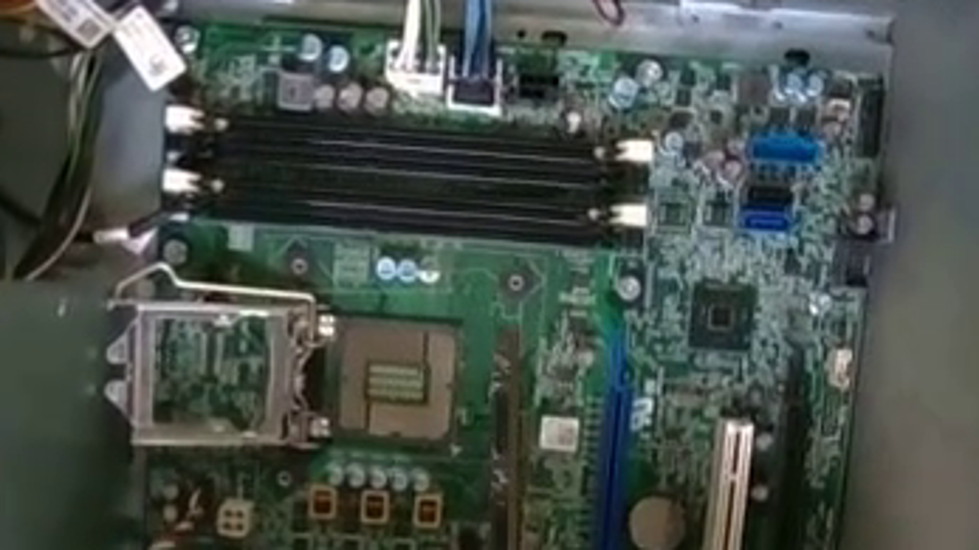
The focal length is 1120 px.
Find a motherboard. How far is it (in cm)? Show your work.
Position in the image: (653, 224)
Edge pixels: (134, 318), (849, 422)
Apparent span = √((849 - 134)² + (422 - 318)²) = 723 px
Physical span ≈ 24.6 cm
Distance = focal length · physical span / apparent span = 1120 · 24.6 / 723 = 38.1 cm
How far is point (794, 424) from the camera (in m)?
0.382
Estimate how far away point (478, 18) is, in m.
0.354
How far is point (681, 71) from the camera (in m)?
0.374
